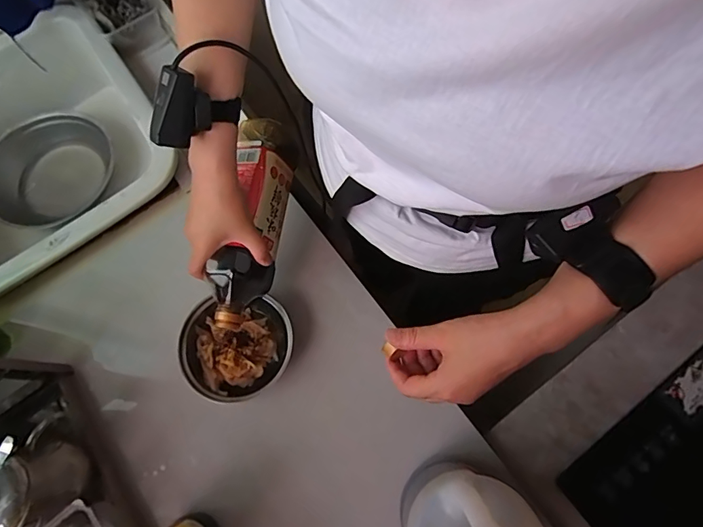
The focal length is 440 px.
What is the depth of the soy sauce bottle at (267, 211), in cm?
54.9
